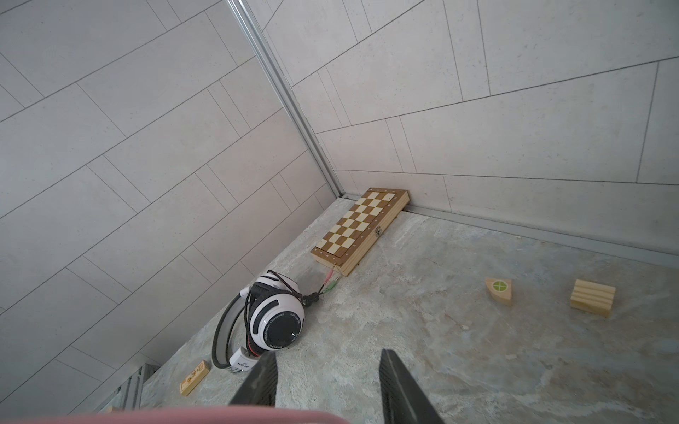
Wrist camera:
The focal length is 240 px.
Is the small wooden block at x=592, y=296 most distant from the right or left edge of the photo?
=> left
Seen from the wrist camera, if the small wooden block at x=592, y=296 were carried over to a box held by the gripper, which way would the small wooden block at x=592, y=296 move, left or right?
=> left
